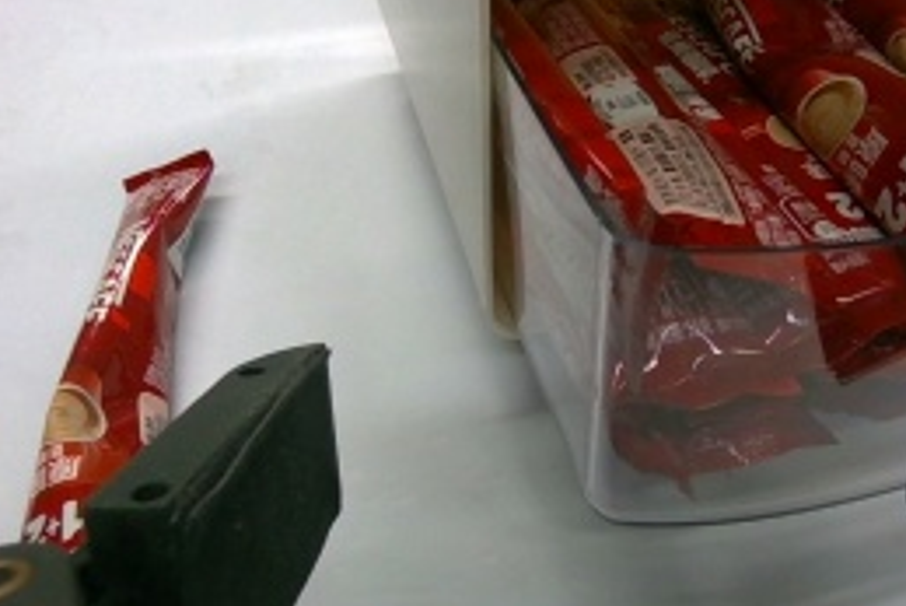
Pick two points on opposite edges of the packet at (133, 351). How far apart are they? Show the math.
True span ≈ 1.9 cm
Edge pixels: (78, 333), (170, 364)
Span in the image = √((170 - 78)² + (364 - 333)²) = 97 px
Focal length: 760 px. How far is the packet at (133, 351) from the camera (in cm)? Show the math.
Distance from the camera = focal length × true span / span in the image = 760 × 1.9 / 97 = 14.9 cm
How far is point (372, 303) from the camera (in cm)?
19.0
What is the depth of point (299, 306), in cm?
18.8
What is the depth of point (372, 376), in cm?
17.4
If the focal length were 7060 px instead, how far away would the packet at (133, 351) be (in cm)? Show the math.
Distance from the camera = focal length × true span / span in the image = 7060 × 1.9 / 97 = 138.3 cm
